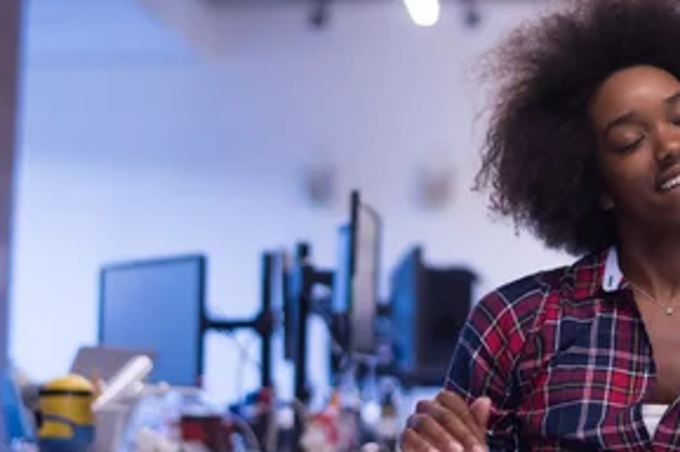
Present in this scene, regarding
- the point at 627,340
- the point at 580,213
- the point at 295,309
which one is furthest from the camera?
the point at 295,309

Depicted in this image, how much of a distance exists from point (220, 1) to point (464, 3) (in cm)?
155

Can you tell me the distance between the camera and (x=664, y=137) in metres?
2.29

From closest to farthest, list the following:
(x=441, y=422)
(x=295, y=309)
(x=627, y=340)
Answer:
(x=441, y=422), (x=627, y=340), (x=295, y=309)

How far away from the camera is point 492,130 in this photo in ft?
9.13

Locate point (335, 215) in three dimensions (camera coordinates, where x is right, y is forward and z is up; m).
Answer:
(-0.03, 9.82, 0.07)

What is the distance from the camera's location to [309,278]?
4756 millimetres

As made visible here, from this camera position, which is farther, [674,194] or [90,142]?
[90,142]

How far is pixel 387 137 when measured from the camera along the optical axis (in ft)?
32.2

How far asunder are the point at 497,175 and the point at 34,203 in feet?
25.0

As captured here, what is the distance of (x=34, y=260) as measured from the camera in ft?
32.8

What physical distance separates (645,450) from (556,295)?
0.99 ft

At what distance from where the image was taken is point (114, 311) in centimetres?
496

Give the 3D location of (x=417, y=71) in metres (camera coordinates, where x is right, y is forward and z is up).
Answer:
(0.48, 9.87, 0.96)

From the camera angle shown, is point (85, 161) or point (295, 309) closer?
point (295, 309)

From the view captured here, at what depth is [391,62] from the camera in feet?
32.5

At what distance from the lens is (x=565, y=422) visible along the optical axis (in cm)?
212

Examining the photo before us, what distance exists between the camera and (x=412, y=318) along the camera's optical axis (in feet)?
17.3

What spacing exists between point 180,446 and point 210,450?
1.58ft

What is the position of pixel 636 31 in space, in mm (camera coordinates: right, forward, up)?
(497, 2629, 326)

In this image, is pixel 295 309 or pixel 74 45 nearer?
pixel 295 309

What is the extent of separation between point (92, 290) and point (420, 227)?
204 centimetres

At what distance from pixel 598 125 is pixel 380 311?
3.16 m
